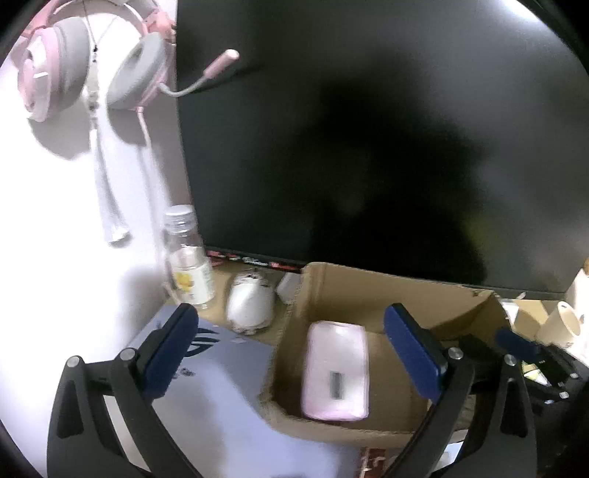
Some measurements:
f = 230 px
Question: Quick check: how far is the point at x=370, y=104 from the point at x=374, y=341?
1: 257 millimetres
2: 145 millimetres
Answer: 1: 257 millimetres

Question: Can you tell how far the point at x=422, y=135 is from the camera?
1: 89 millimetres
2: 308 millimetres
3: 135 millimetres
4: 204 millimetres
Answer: 3: 135 millimetres

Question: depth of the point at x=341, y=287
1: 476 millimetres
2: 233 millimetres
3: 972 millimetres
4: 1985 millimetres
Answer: 2: 233 millimetres

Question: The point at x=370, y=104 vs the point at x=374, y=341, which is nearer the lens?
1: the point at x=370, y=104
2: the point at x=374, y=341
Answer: 1: the point at x=370, y=104

